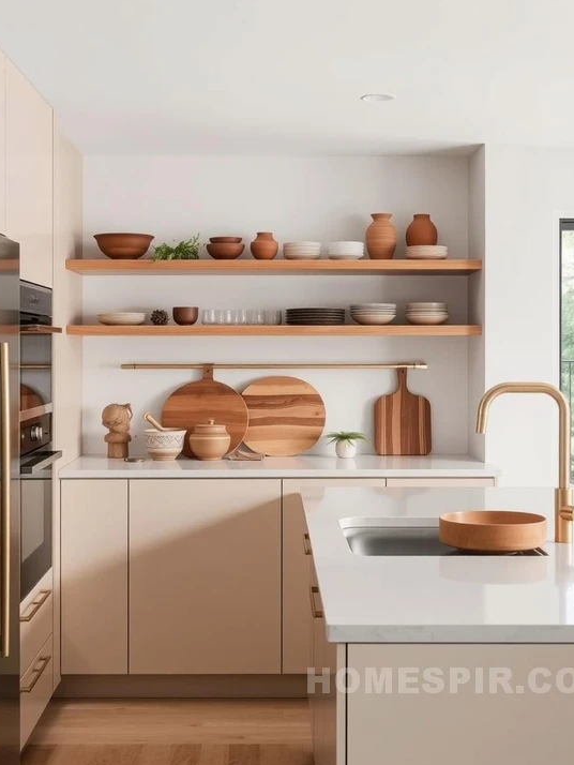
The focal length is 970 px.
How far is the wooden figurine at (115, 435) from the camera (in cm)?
462.9
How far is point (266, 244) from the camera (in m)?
4.555
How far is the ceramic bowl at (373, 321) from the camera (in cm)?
458.6
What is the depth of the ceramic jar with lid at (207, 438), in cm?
454.3
